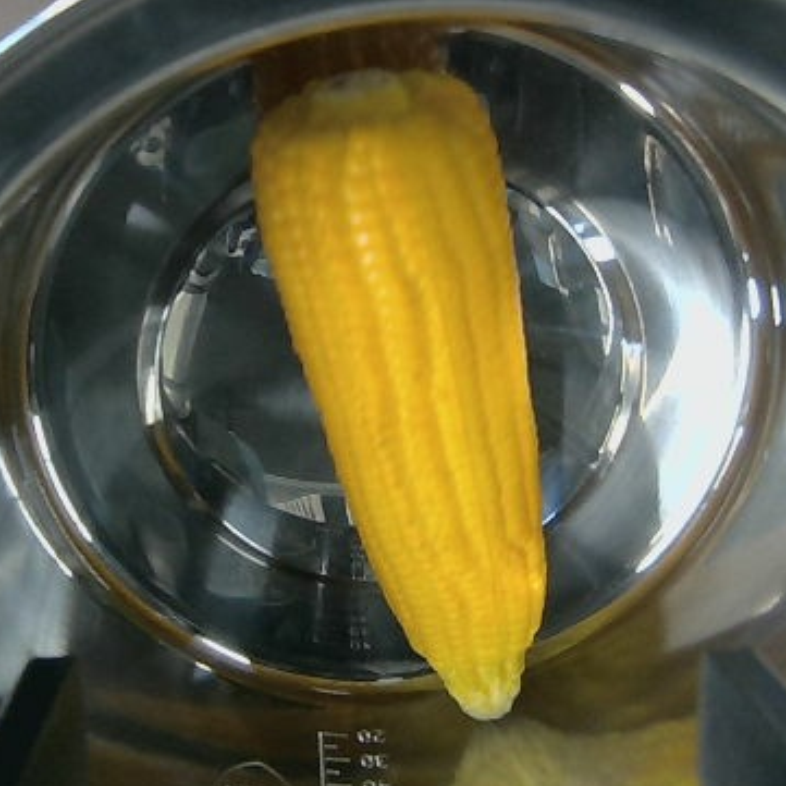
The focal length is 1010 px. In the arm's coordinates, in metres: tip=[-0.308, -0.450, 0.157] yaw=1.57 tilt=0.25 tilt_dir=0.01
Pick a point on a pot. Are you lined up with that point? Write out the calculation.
Pot: at (44, 440)
Where the gripper would land: (357, 456)
Error right in the image ~ -0.077 m
Error up in the image ~ -0.006 m
Image right, in the arm's axes = (cos(yaw), sin(yaw)) = (cos(1.57), sin(1.57)) = (0.001, 1.000)
Image up, in the arm's axes = (-sin(yaw), cos(yaw)) = (-1.000, 0.001)
Move = error right * image right + error up * image up = -0.077 * (0.001, 1.000) + (-0.006) * (-1.000, 0.001) = (0.006, -0.077) m
New position = tip + move = (-0.308, -0.450) + (0.006, -0.077) = (-0.302, -0.527) m
Length of the move = sqrt(0.006**2 + (-0.077)**2) = 0.077 m
Lined up (within 0.02 m)? 0.077 >= 0.02, so no
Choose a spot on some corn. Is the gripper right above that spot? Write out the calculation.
Corn: at (377, 164)
Where the gripper would land: (357, 456)
Error right in the image ~ 0.003 m
Error up in the image ~ 0.069 m
Image right, in the arm's axes = (cos(yaw), sin(yaw)) = (cos(1.57), sin(1.57)) = (0.001, 1.000)
Image up, in the arm's axes = (-sin(yaw), cos(yaw)) = (-1.000, 0.001)
Move = error right * image right + error up * image up = 0.003 * (0.001, 1.000) + 0.069 * (-1.000, 0.001) = (-0.069, 0.003) m
New position = tip + move = (-0.308, -0.450) + (-0.069, 0.003) = (-0.377, -0.447) m
Length of the move = sqrt((-0.069)**2 + 0.003**2) = 0.069 m
Lined up (within 0.02 m)? 0.069 >= 0.02, so no
